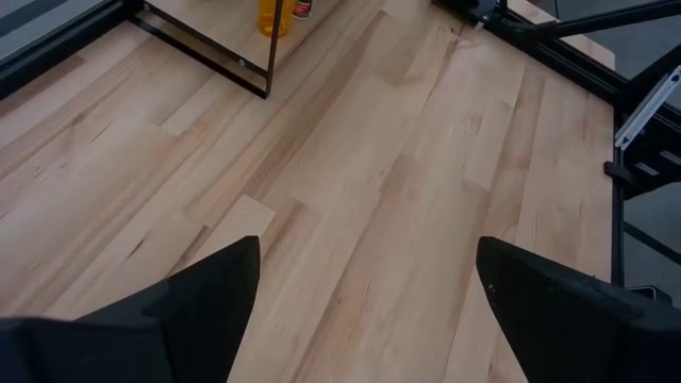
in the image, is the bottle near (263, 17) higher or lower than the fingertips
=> higher
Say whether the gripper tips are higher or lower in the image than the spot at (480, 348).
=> higher
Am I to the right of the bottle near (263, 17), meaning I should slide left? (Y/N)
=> Y
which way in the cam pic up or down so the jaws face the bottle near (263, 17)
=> up
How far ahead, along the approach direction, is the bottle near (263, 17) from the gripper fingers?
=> ~0.364 m
